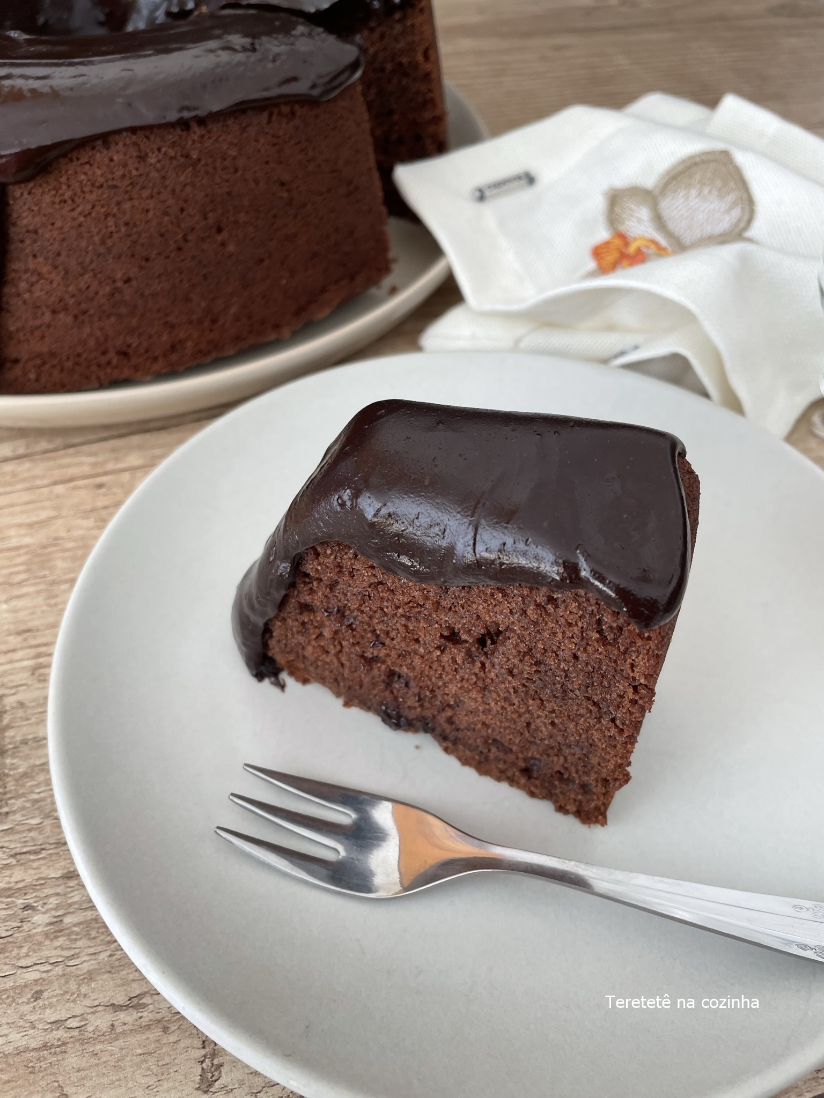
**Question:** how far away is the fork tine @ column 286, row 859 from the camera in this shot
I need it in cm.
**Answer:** It's about 25.0 cm away.

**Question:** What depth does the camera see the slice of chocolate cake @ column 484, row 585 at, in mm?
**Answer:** Estimated at 250 mm.

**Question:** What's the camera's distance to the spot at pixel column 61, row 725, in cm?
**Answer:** That's 26.1 cm.

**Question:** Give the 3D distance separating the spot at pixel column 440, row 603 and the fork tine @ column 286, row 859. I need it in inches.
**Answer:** That's roughly 2.1 in.

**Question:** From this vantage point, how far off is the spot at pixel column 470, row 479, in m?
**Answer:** That's 0.246 m.

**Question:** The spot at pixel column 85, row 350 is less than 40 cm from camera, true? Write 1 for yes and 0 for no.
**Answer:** 1

